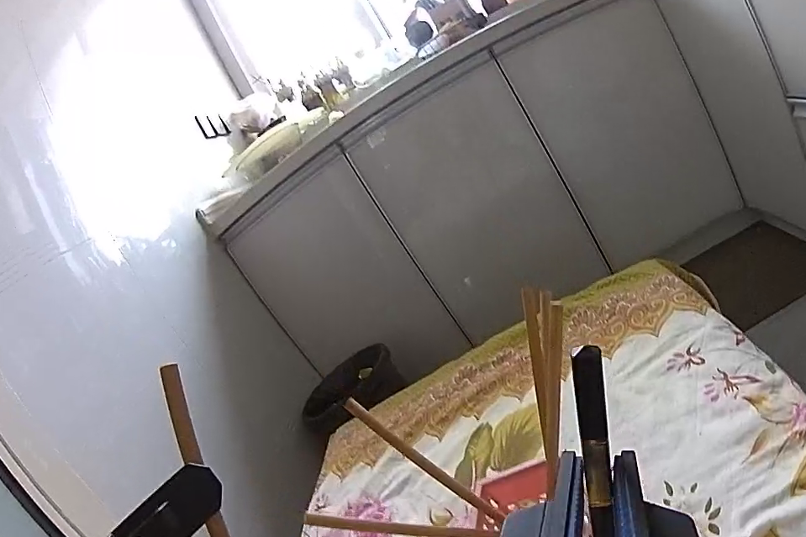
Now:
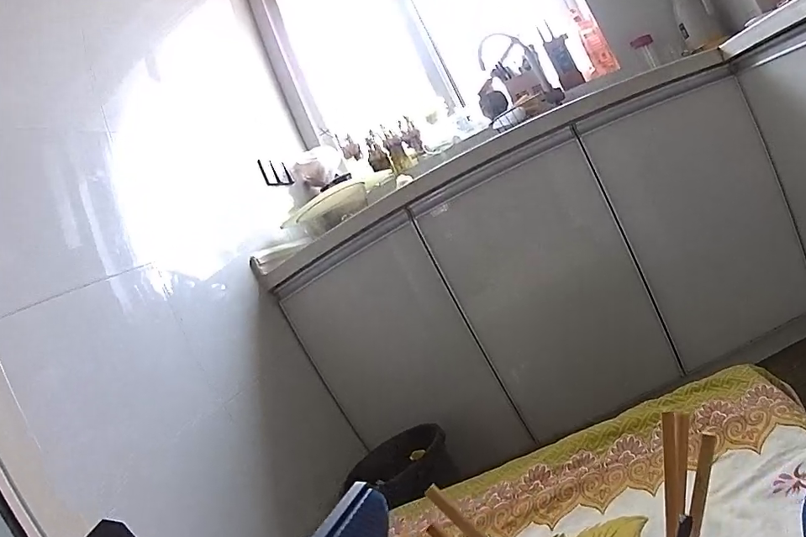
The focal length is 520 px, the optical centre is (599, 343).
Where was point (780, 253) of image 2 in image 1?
[701, 156]
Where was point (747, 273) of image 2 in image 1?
[669, 176]
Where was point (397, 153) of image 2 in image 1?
[328, 90]
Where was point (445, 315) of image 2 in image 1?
[382, 239]
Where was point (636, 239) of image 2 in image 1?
[558, 151]
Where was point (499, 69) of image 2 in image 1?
[423, 0]
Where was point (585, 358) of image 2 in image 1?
[517, 267]
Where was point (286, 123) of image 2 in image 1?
[219, 74]
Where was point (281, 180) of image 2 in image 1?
[218, 131]
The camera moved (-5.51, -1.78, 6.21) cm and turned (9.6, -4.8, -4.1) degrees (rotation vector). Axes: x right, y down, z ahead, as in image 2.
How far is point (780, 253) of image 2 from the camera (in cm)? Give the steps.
Same point in image 1: (701, 156)
Lens distortion: too large to triangulate
Depth ≈ 120.5 cm
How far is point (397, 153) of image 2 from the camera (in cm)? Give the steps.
Same point in image 1: (328, 90)
Lens distortion: too large to triangulate
Depth ≈ 154.0 cm
